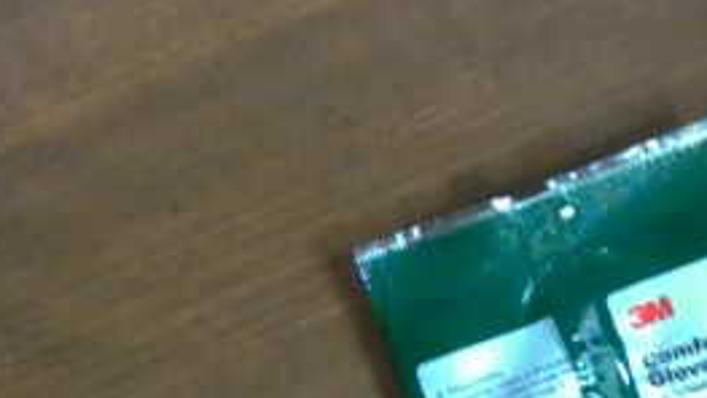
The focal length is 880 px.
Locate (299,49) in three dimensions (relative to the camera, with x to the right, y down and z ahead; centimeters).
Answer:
(-1.8, -5.3, 33.1)

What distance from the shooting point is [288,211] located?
0.323 metres

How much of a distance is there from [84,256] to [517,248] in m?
0.152

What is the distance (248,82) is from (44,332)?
0.114 metres

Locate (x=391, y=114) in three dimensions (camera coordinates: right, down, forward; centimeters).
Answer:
(1.5, -3.0, 32.5)

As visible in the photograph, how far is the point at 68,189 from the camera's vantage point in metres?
0.331

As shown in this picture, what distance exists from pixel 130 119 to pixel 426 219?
0.362 ft

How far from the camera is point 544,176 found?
316mm

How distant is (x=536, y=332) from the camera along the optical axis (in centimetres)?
29.5

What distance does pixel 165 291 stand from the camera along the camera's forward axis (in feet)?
1.057

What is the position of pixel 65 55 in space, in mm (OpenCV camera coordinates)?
(-99, -49, 338)

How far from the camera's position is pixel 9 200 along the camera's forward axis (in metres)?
0.332

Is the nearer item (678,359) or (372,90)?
(678,359)

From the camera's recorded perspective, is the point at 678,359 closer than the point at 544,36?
Yes

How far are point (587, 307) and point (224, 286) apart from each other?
0.421 ft

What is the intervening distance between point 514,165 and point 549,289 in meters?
0.049

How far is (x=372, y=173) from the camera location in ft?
1.057

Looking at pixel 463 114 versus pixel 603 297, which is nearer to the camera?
pixel 603 297

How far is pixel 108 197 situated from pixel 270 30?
8.2cm

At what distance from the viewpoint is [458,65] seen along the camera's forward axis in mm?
325

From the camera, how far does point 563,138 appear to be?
0.318 metres
